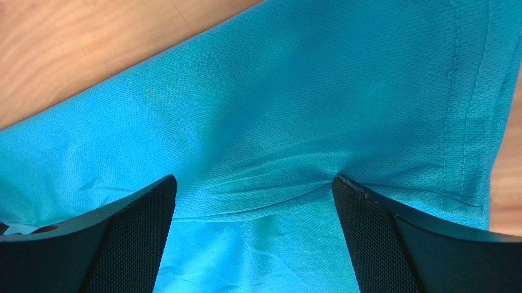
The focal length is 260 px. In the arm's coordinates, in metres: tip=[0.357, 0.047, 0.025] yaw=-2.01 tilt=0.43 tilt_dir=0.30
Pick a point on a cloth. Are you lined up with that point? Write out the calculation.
Cloth: at (306, 110)
Going straight down, the gripper lands at: (260, 167)
Offset right in the picture ≈ 0.023 m
Offset up in the picture ≈ 0.040 m
Picture right, in the arm's axes = (cos(yaw), sin(yaw)) = (cos(-2.01), sin(-2.01)) = (-0.425, -0.905)
Picture up, in the arm's axes = (-sin(yaw), cos(yaw)) = (0.905, -0.425)
Move = offset right × picture right + offset up × picture up = 0.023 × (-0.425, -0.905) + 0.040 × (0.905, -0.425) = (0.026, -0.038) m
Goal = tip + move = (0.357, 0.047) + (0.026, -0.038) = (0.383, 0.009) m
Distance to move = √(0.026² + (-0.038)²) = 0.046 m
Lined up (within 0.02 m)? 0.046 ≥ 0.02, so no
